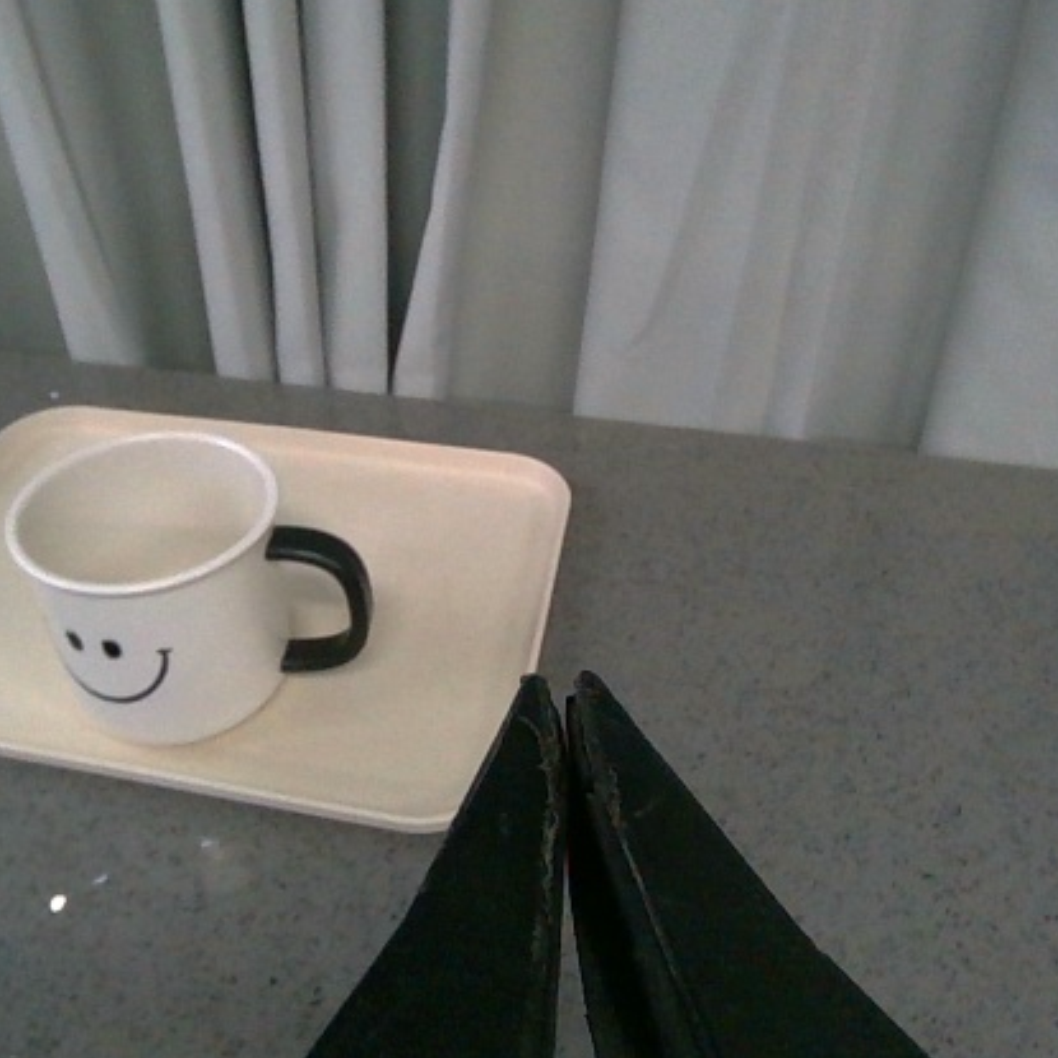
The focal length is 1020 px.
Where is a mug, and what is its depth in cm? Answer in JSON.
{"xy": [149, 541], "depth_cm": 40.6}
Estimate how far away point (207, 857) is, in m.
0.349
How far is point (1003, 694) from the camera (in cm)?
41.1
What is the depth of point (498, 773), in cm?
8.2
